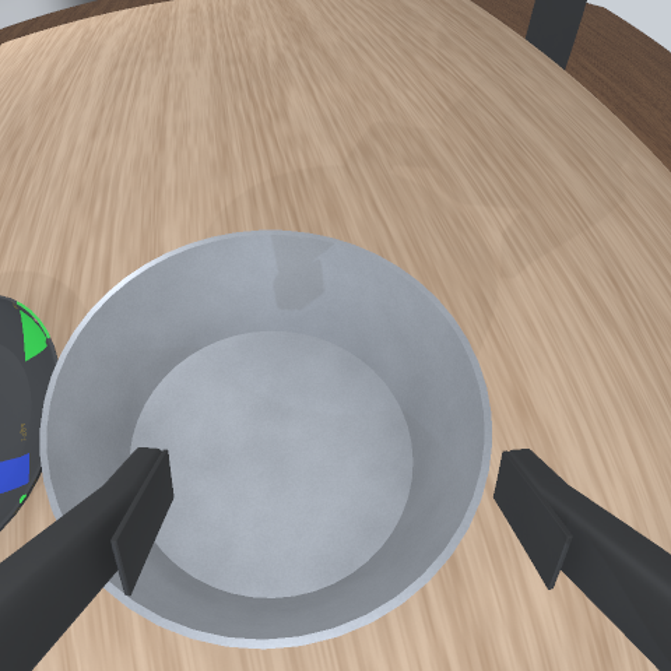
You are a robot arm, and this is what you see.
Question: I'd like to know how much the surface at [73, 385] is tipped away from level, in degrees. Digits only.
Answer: 77

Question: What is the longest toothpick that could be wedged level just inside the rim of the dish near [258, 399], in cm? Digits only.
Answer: 13

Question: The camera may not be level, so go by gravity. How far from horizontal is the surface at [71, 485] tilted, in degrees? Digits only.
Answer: 76

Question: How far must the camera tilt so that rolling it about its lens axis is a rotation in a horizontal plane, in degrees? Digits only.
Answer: 34

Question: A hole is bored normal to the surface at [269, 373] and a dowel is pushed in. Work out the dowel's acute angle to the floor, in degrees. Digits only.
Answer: 90

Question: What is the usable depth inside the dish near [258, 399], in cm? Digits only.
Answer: 5

